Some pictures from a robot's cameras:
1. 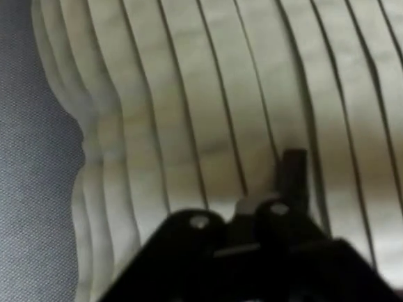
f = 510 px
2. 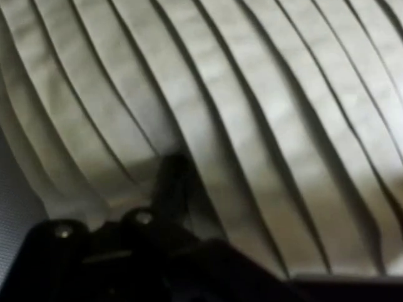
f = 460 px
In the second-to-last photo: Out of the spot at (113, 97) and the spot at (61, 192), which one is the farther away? The spot at (61, 192).
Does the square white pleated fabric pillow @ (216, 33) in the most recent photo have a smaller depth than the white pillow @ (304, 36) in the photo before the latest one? Yes.
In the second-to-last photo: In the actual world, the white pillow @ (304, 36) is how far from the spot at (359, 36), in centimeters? Roughly 2.3 centimetres.
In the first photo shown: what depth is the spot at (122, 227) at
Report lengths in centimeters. Roughly 19.2 centimetres.
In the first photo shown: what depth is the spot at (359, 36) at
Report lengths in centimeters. Roughly 18.9 centimetres.
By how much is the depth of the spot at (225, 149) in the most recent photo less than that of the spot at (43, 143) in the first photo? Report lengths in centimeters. 15.6 centimetres.
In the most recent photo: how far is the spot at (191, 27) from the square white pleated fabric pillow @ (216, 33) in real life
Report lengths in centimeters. Roughly 0.9 centimetres.
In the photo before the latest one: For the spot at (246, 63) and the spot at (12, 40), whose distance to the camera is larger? The spot at (12, 40).
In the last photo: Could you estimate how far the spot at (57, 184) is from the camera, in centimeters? Roughly 16.2 centimetres.
